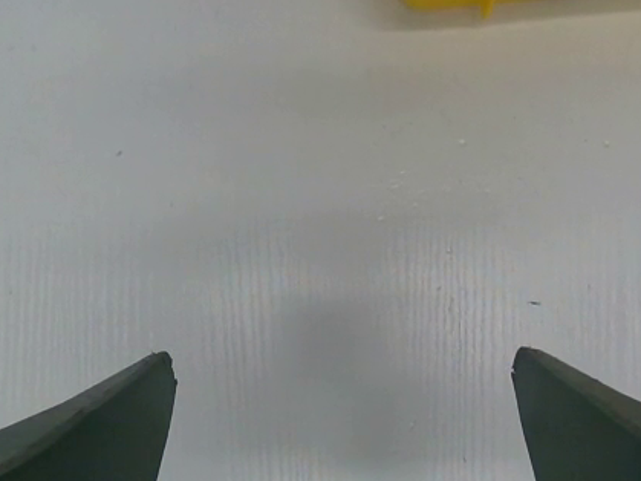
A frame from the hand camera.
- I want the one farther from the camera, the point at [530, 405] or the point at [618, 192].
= point at [618, 192]
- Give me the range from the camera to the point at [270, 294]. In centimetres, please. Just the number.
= 29
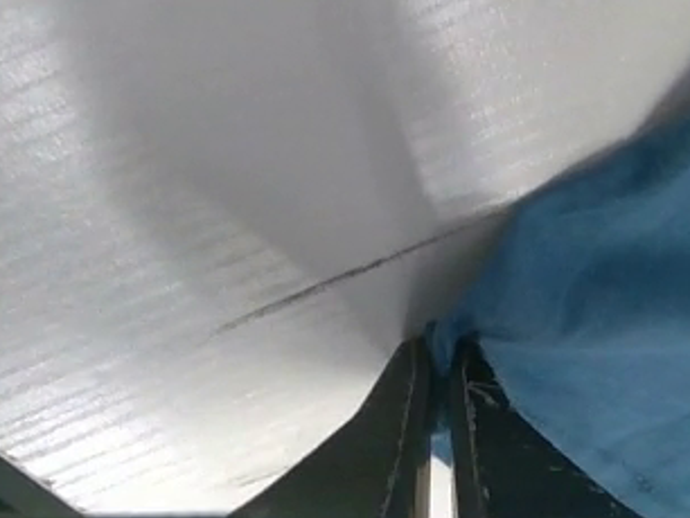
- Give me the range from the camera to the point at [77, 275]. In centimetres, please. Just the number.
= 12
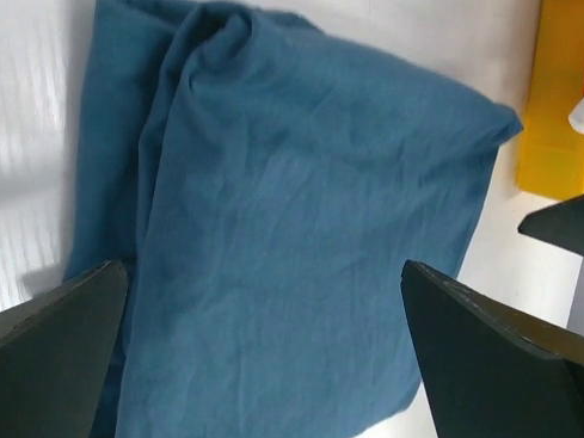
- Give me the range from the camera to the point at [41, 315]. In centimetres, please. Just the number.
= 10
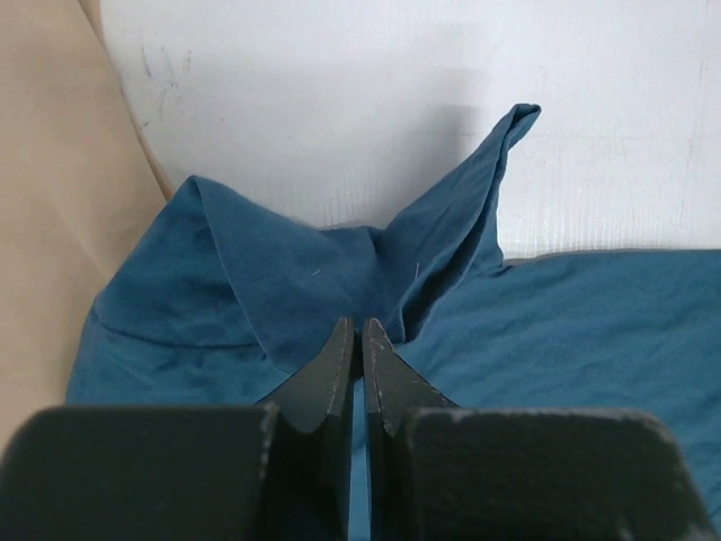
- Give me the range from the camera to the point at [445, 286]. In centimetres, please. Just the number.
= 19
